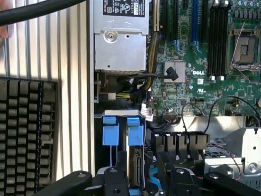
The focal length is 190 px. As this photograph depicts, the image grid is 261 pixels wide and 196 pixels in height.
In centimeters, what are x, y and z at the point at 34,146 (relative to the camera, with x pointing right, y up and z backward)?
(-18.6, -9.5, -35.5)

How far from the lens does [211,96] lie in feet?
1.340

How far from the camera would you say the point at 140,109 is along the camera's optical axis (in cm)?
33.2

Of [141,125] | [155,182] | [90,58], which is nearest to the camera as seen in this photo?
[90,58]

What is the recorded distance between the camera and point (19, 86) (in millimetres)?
350

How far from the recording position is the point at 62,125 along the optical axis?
0.391m

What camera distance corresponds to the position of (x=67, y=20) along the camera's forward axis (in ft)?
1.255

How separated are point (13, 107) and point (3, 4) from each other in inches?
7.53

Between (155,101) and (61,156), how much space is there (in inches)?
9.21

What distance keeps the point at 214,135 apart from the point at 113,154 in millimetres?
262

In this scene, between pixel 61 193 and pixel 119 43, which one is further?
pixel 119 43

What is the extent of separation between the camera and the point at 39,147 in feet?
1.196

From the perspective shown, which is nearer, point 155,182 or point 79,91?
point 155,182

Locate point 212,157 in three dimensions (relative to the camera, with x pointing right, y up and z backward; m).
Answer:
(0.149, -0.109, -0.335)

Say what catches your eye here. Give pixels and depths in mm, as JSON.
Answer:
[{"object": "disk", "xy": [135, 167], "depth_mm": 259}]

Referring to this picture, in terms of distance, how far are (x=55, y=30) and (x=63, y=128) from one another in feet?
0.665

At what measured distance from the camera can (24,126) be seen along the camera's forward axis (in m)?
0.357

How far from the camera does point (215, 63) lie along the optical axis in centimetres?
39.8
